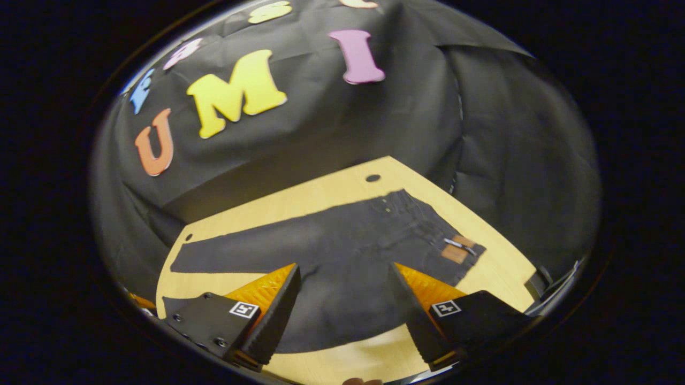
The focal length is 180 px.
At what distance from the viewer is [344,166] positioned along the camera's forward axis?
2.113 ft

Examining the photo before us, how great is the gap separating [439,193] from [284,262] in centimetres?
39.1

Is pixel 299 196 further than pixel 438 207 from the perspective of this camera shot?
Yes

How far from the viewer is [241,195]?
1.988 feet

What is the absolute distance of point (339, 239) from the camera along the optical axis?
0.33 metres

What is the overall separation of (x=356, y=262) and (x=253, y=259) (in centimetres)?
24.2

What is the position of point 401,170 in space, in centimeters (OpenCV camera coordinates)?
(18.3, -9.3, 52.1)

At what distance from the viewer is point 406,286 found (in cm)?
9.3

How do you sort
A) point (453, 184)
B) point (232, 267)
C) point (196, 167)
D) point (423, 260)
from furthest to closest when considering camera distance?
point (453, 184) → point (196, 167) → point (232, 267) → point (423, 260)

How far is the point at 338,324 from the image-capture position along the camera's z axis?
0.17 meters

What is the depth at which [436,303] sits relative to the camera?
0.06 metres

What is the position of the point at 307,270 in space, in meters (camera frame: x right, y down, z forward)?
(-0.064, 0.149, 0.277)

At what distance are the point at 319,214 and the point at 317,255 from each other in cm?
13.2

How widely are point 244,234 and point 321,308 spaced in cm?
33.4

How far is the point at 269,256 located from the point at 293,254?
0.203ft

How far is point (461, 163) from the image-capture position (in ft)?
2.33

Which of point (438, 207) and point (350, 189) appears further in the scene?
point (350, 189)

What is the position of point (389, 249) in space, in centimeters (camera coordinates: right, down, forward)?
(7.8, 10.2, 27.2)

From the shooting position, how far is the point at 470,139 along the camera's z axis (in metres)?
0.60

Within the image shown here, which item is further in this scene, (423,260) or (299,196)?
(299,196)

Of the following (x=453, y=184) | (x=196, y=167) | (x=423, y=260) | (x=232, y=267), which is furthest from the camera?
(x=453, y=184)

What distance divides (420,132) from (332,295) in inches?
27.96

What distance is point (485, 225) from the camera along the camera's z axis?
0.25 metres
